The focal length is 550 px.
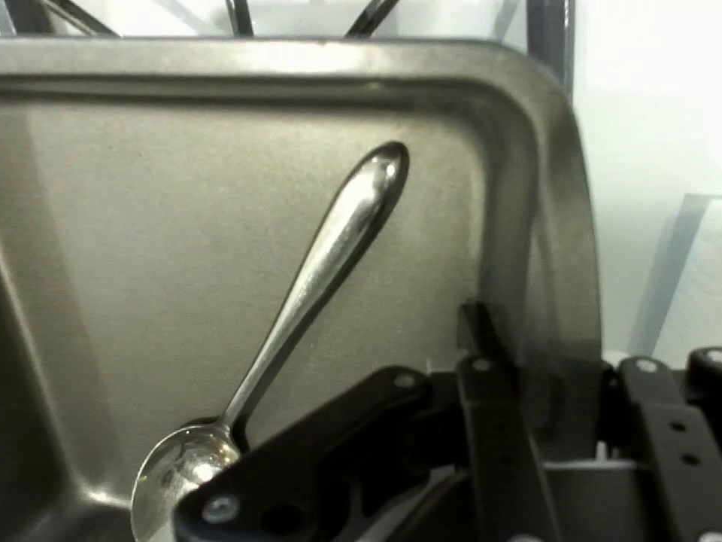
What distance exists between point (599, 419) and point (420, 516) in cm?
3.7

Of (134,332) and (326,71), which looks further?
(134,332)

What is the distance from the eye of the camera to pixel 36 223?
0.643ft

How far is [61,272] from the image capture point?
20.3 cm

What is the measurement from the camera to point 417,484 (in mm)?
122

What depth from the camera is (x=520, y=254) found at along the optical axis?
0.407 ft

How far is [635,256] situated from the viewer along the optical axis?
0.257m

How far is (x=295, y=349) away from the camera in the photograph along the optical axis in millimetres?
196

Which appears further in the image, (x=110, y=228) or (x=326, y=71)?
(x=110, y=228)

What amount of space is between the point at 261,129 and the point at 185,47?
1.90 inches

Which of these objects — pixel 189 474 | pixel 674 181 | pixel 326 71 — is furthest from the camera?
pixel 674 181

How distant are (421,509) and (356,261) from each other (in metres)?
0.096

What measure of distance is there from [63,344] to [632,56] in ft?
0.838

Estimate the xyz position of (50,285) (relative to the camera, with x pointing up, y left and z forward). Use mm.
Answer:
(-5, 112, 207)

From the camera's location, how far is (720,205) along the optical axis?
0.775 feet

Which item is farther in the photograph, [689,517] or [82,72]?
[82,72]

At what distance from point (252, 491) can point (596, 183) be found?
217mm

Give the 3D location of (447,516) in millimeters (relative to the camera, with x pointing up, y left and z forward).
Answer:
(-38, -13, 85)

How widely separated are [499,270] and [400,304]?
0.043 meters

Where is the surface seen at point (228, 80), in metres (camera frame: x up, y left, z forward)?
(0.040, 0.028, 0.118)

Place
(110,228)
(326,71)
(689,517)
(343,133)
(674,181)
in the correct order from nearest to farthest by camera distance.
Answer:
(689,517) < (326,71) < (343,133) < (110,228) < (674,181)

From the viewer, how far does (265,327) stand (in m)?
0.193

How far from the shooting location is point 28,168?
18.7cm
